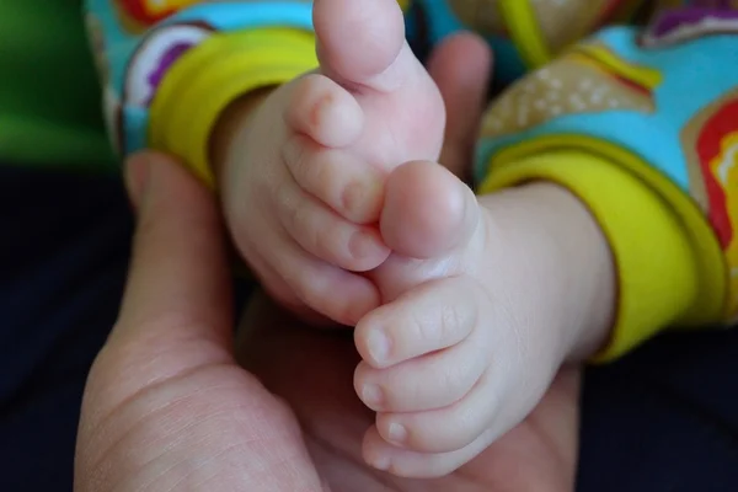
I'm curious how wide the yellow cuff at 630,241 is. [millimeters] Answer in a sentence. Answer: Measured across, the yellow cuff at 630,241 comes to 48 mm.
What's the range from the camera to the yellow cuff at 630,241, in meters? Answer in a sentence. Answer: The yellow cuff at 630,241 appears at a camera distance of 0.307 m.
